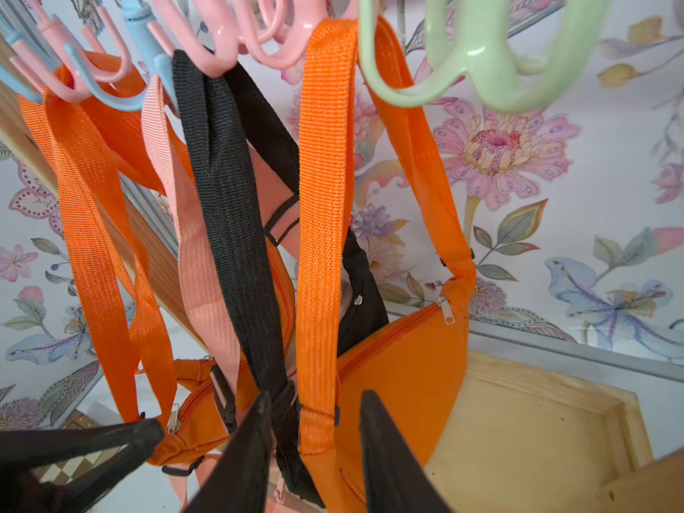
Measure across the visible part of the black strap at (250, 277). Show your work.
Actual size ≈ 3.2 cm
Endpoints: (220, 284), (270, 273)
Size in pixels = √((270 - 220)² + (284 - 273)²) = 51 px
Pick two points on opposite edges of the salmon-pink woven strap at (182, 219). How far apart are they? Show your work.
Actual size ≈ 22.1 cm
Endpoints: (147, 94), (228, 383)
Size in pixels = √((228 - 147)² + (383 - 94)²) = 300 px
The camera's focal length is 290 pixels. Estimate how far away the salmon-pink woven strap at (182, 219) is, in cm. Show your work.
Distance from the camera = focal length × actual size / size in pixels = 290 × 22.1 / 300 = 21.4 cm
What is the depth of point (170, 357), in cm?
26.8
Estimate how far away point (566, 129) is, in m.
0.306
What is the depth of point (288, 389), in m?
0.214
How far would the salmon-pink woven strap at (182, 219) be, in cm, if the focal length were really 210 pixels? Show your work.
Distance from the camera = focal length × actual size / size in pixels = 210 × 22.1 / 300 = 15.5 cm
